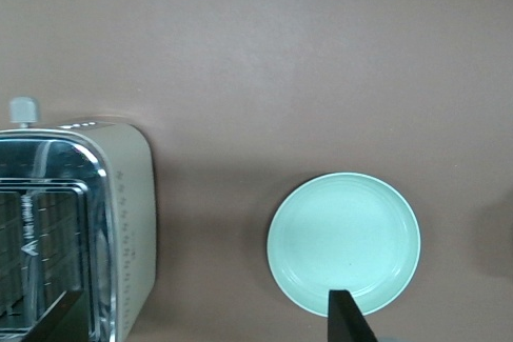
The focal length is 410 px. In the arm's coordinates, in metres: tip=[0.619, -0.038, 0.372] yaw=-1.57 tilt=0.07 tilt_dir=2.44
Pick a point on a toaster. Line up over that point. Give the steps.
Toaster: at (55, 208)
Spot straight below the gripper: (240, 150)
Gap right in the picture: about -0.182 m
Gap up in the picture: about -0.033 m
Picture right, in the arm's axes = (cos(yaw), sin(yaw)) = (cos(-1.57), sin(-1.57)) = (0.001, -1.000)
Picture up, in the arm's axes = (-sin(yaw), cos(yaw)) = (1.000, 0.001)
Move = gap right * picture right + gap up * picture up = -0.182 * (0.001, -1.000) + (-0.033) * (1.000, 0.001) = (-0.033, 0.182) m
New position = tip + move = (0.619, -0.038) + (-0.033, 0.182) = (0.586, 0.144) m
Length of the move = sqrt((-0.033)^2 + 0.182^2) = 0.185 m
Already lined up (within 0.02 m)? 0.185 >= 0.02, so no
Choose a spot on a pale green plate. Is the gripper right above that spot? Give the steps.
Pale green plate: at (344, 229)
Spot straight below the gripper: (240, 150)
Gap right in the picture: about 0.138 m
Gap up in the picture: about -0.110 m
Picture right, in the arm's axes = (cos(yaw), sin(yaw)) = (cos(-1.57), sin(-1.57)) = (0.001, -1.000)
Picture up, in the arm's axes = (-sin(yaw), cos(yaw)) = (1.000, 0.001)
Move = gap right * picture right + gap up * picture up = 0.138 * (0.001, -1.000) + (-0.110) * (1.000, 0.001) = (-0.110, -0.138) m
New position = tip + move = (0.619, -0.038) + (-0.110, -0.138) = (0.509, -0.176) m
Length of the move = sqrt((-0.110)^2 + (-0.138)^2) = 0.176 m
Lined up (within 0.02 m)? 0.176 >= 0.02, so no
